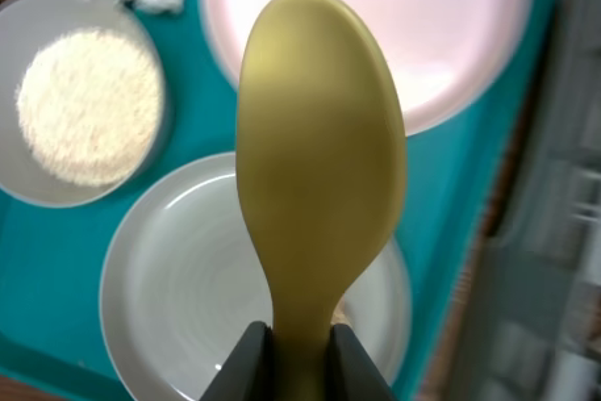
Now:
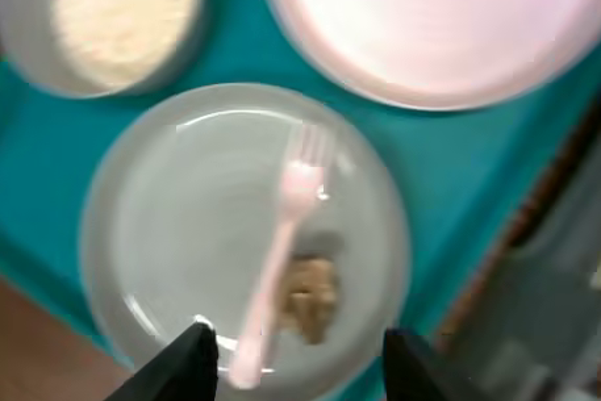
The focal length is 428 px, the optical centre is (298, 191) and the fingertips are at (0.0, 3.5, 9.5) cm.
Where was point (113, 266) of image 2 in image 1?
[138, 348]
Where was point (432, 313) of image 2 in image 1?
[435, 312]
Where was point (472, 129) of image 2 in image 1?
[429, 144]
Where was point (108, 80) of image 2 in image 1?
[90, 178]
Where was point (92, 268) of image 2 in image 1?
[119, 355]
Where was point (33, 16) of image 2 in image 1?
[3, 135]
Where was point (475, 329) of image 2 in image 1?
[474, 317]
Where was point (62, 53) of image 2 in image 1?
[38, 163]
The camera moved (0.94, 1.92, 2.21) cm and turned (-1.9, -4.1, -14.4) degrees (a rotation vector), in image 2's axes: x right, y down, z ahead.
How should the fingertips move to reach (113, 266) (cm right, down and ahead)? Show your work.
Same point in image 1: (138, 348)
Lens distortion: small
Corrected for the turn = (138, 348) rotated by (1.9, 4.1, 14.4) degrees = (142, 289)
Disparity in x = 142 - 113 = 29 px
Pixels from centre = 142 - 298 = -156 px
Depth = (focal length * move right - pixels from centre * move ahead) / disparity = (428 * 0.94 - (-156) * 2.21) / 29 = (402.32 - (-344.76)) / 29 = 747.08 / 29 = 25.8 cm
Right of the camera = (x - centre x) * depth / focal length = (113 - 298) * 25.8 / 428 = -11.2 cm
Down from the camera = (y - centre y) * depth / focal length = (266 - 191) * 25.8 / 428 = 4.5 cm
Offset = (right, down, depth) - fingertips = (-11.2, 4.5, 25.8) - (0.0, 3.5, 9.5) = (-11.2, 1.0, 16.3) cm
Would closing now pinch that exact spot? no
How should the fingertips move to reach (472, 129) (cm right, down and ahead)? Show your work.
Same point in image 1: (429, 144)
Lens distortion: small
Corrected for the turn = (429, 144) rotated by (1.9, 4.1, 14.4) degrees = (473, 167)
Disparity in y = 167 - 129 = 38 px
Pixels from centre = 167 - 191 = -24 px
Depth = (focal length * move down - pixels from centre * move ahead) / disparity = (428 * 1.92 - (-24) * 2.21) / 38 = (821.76 - (-53.04)) / 38 = 874.8 / 38 = 23.0 cm
Right of the camera = (x - centre x) * depth / focal length = (472 - 298) * 23.0 / 428 = 9.4 cm
Down from the camera = (y - centre y) * depth / focal length = (129 - 191) * 23.0 / 428 = -3.3 cm
Offset = (right, down, depth) - fingertips = (9.4, -3.3, 23.0) - (0.0, 3.5, 9.5) = (9.4, -6.8, 13.5) cm
Would closing now pinch that exact spot? no
